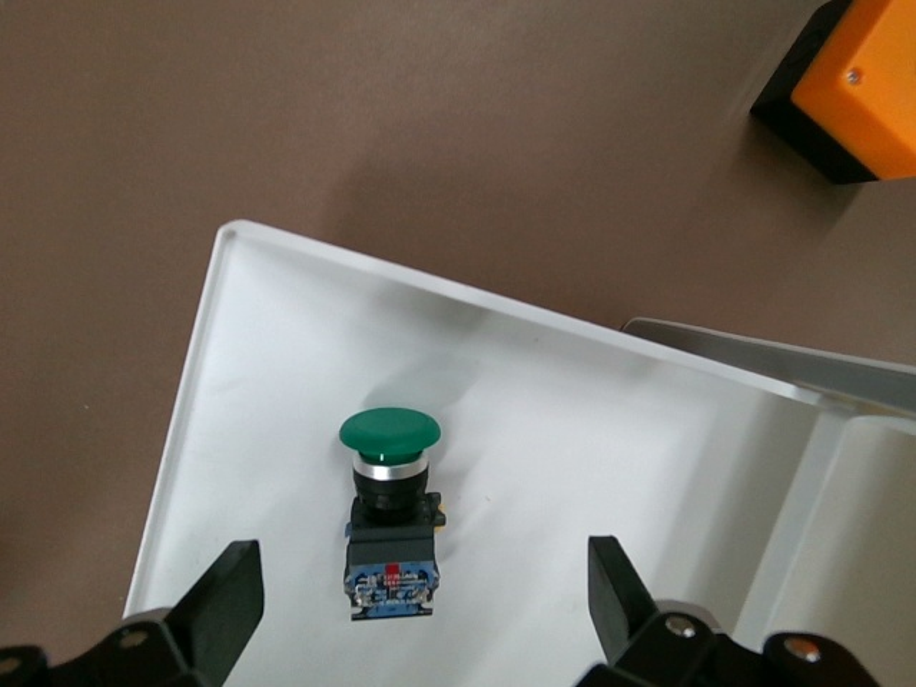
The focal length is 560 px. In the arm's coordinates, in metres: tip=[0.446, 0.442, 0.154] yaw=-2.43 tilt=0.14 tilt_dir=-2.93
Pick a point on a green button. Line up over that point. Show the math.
Green button: pixel (387, 435)
Where the gripper would land: (415, 477)
Error right in the picture ~ -0.010 m
Error up in the picture ~ 0.017 m
Picture right, in the arm's axes = (cos(yaw), sin(yaw)) = (cos(-2.43), sin(-2.43)) = (-0.757, -0.653)
Picture up, in the arm's axes = (-sin(yaw), cos(yaw)) = (0.653, -0.757)
Move = error right * picture right + error up * picture up = -0.010 * (-0.757, -0.653) + 0.017 * (0.653, -0.757) = (0.019, -0.006) m
New position = tip + move = (0.446, 0.442) + (0.019, -0.006) = (0.465, 0.436) m
Length of the move = sqrt(0.019**2 + (-0.006)**2) = 0.01992 m
Lined up already (within 0.02 m)? 0.01992 < 0.02, so yes
